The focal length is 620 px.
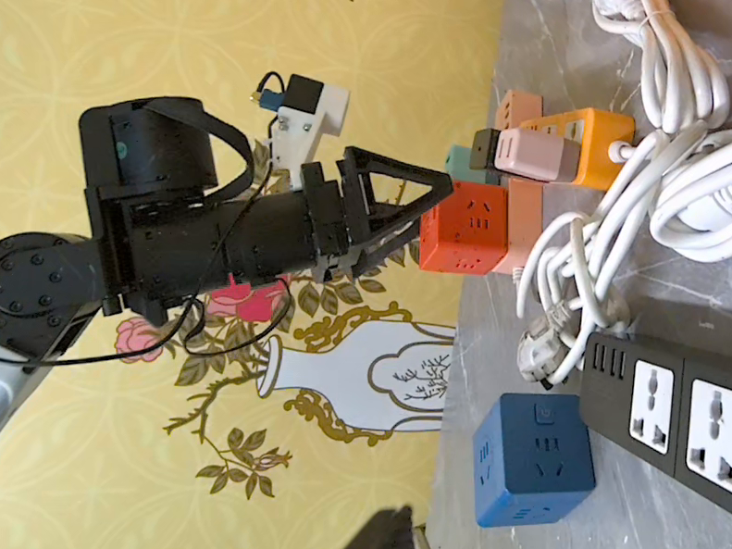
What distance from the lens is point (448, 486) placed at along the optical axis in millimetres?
703

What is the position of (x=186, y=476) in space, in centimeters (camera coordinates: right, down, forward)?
(-17.4, 19.7, 81.7)

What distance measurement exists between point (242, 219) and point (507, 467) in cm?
22.5

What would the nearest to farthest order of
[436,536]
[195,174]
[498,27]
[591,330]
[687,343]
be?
[687,343], [591,330], [195,174], [436,536], [498,27]

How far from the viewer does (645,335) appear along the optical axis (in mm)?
333

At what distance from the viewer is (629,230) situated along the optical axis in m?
0.271

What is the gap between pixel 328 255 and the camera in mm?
466

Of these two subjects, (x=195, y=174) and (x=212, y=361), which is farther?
(x=212, y=361)

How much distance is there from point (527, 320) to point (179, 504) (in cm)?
47.2

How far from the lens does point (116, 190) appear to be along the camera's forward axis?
43.6cm

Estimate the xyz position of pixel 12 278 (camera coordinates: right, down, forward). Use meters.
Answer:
(-0.187, -0.003, 0.451)

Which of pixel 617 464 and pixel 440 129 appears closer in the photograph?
pixel 617 464

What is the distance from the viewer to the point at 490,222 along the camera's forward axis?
518 mm

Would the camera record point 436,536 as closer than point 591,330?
No

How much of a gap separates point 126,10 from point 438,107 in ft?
1.114

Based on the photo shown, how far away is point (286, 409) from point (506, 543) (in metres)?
0.358

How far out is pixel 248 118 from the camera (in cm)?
78.2

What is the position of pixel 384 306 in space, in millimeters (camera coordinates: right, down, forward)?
(29, 35, 805)

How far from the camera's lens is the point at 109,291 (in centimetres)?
45.1

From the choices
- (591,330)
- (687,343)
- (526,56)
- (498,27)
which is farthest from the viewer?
(498,27)

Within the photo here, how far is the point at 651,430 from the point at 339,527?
0.615 meters

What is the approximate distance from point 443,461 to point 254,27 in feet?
1.657

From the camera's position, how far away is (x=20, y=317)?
45.7cm
